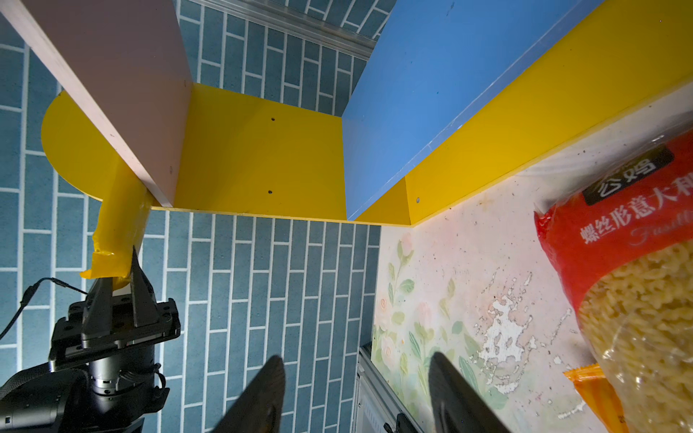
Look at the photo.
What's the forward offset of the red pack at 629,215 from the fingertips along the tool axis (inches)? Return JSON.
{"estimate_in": 3.5}
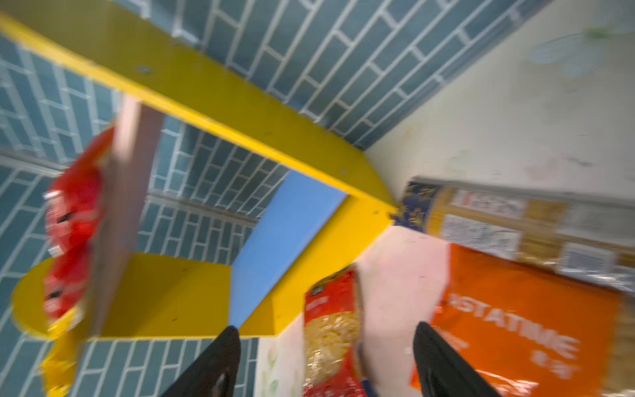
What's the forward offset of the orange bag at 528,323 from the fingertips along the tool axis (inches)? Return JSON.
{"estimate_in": 3.3}
